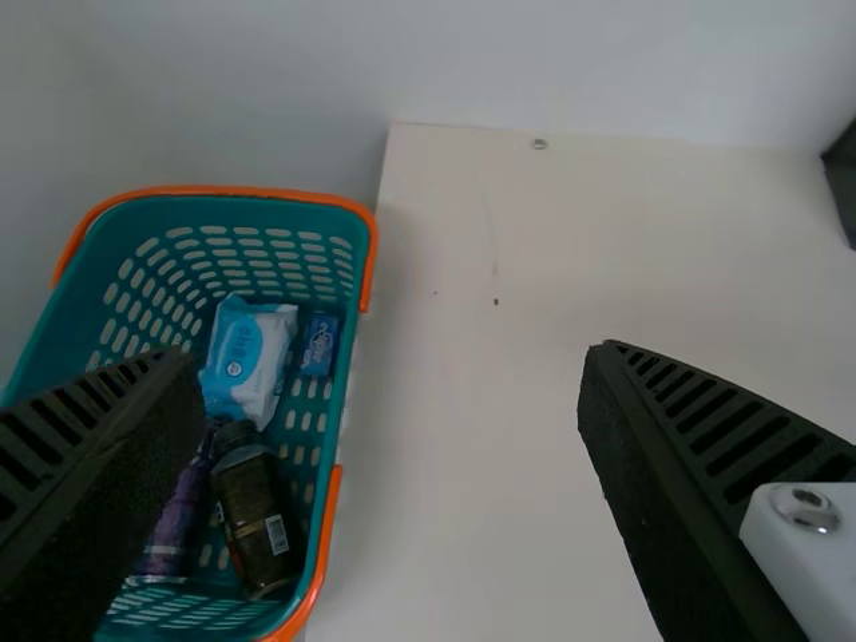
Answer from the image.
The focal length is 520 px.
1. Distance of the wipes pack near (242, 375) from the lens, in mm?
The camera is 562 mm from the wipes pack near (242, 375).
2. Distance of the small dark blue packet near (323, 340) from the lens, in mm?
The camera is 606 mm from the small dark blue packet near (323, 340).
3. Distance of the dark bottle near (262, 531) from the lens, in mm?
The camera is 470 mm from the dark bottle near (262, 531).
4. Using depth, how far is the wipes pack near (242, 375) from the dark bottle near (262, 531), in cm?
Roughly 16.8 cm in a straight line.
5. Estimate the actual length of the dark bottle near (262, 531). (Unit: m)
Roughly 0.162 m.
